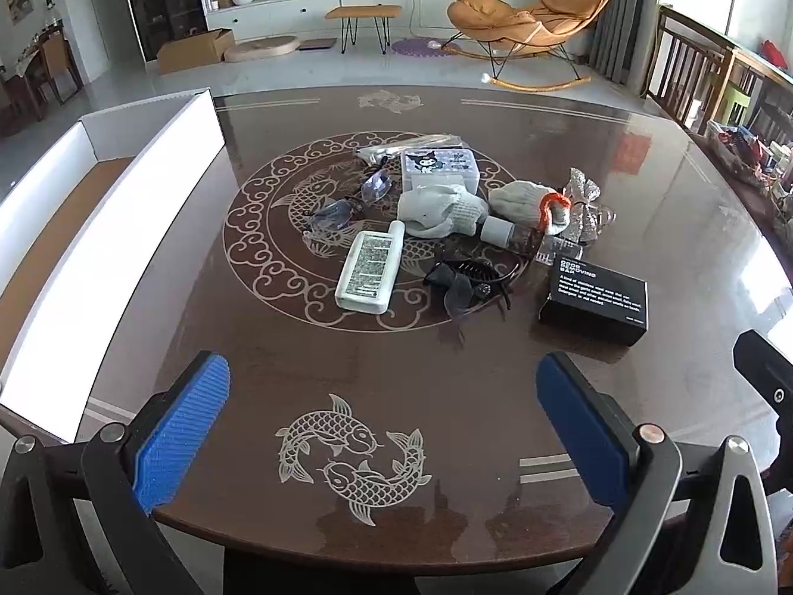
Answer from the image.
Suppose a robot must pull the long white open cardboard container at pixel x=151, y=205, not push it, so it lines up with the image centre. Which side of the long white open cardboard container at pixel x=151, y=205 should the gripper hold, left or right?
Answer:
Right.
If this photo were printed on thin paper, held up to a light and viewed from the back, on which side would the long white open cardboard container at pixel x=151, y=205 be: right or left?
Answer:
Right.
